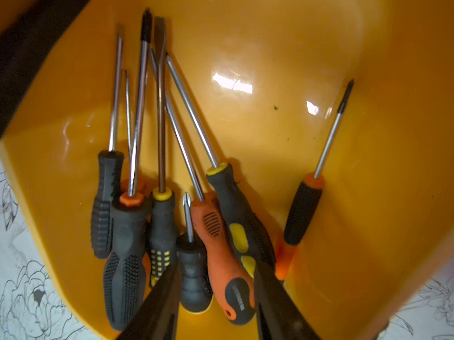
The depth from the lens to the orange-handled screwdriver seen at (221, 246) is 13 centimeters.
